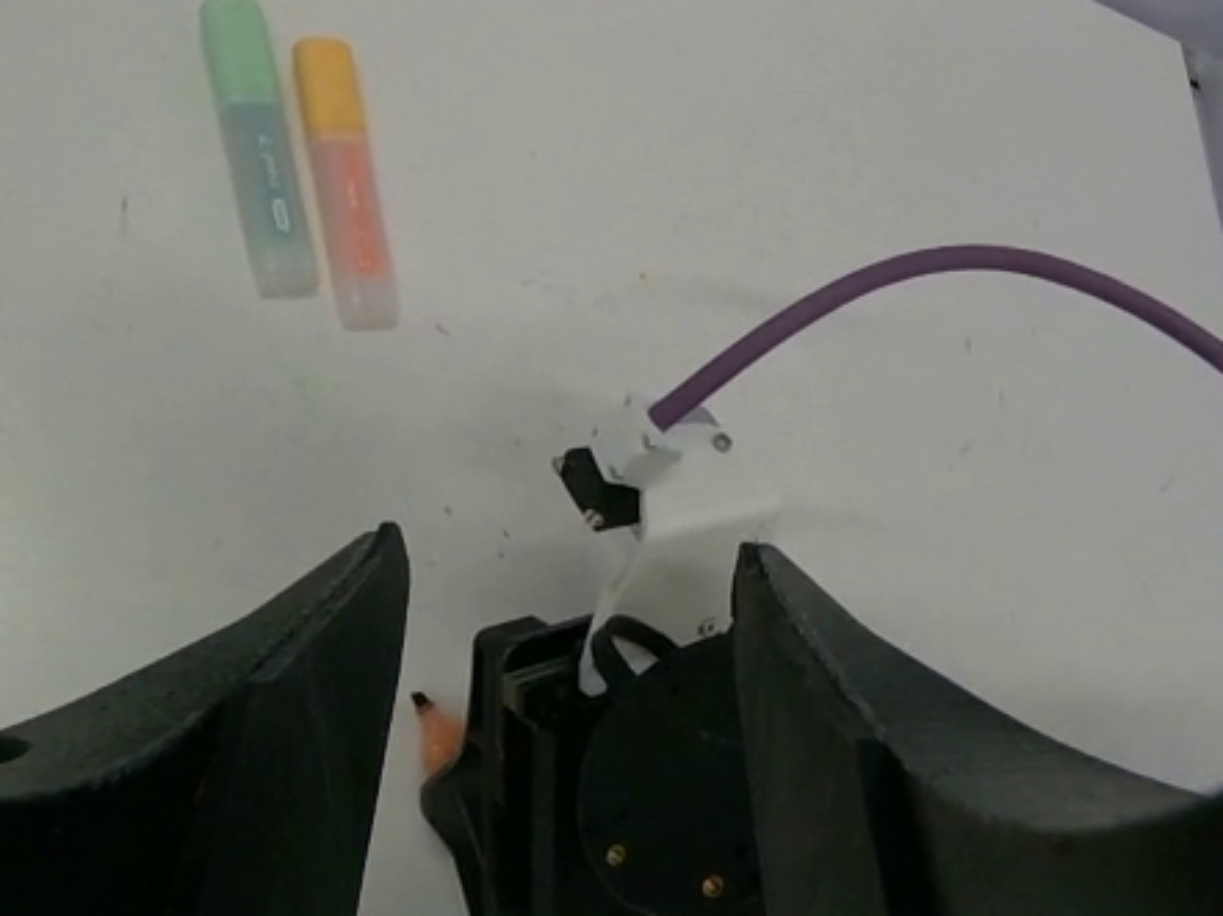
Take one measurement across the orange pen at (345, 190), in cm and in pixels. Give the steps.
Actual size ~ 11.9 cm
Edge pixels: (318, 40), (371, 328)
Size in pixels = sqrt((371 - 318)**2 + (328 - 40)**2) = 293 px
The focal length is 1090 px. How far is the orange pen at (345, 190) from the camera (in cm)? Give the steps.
Distance = focal length * actual size / size in pixels = 1090 * 11.9 / 293 = 44.3 cm
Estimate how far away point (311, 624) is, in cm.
10.7
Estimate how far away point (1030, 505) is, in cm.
60.4
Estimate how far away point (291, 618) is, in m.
0.110
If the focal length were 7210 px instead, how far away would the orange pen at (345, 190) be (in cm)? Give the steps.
Distance = focal length * actual size / size in pixels = 7210 * 11.9 / 293 = 292.8 cm
